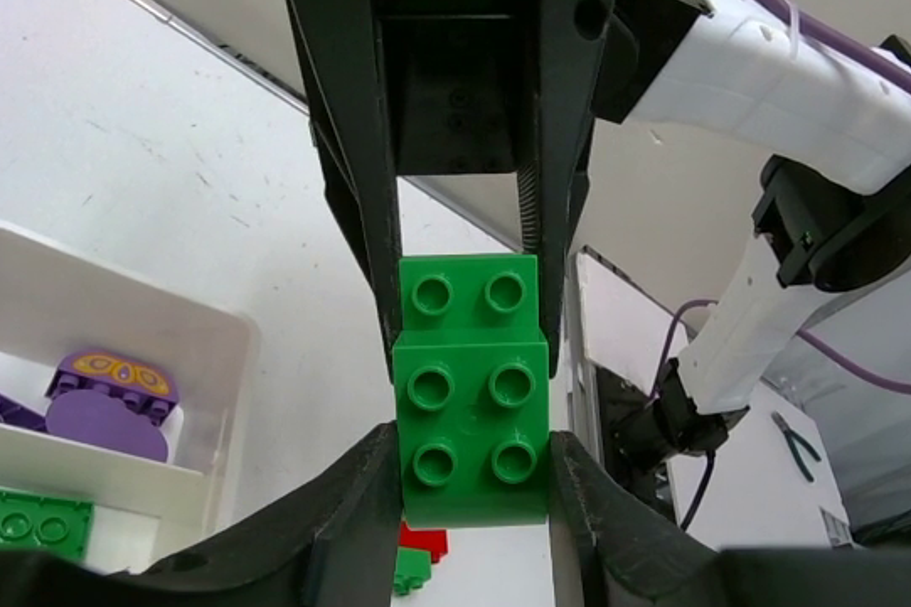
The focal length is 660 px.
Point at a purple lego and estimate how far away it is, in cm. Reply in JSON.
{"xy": [113, 375], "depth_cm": 36.9}
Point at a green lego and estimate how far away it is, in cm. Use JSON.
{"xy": [468, 353], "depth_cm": 13.7}
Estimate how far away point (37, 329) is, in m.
0.361
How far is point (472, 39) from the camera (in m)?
0.170
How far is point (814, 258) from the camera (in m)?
0.413
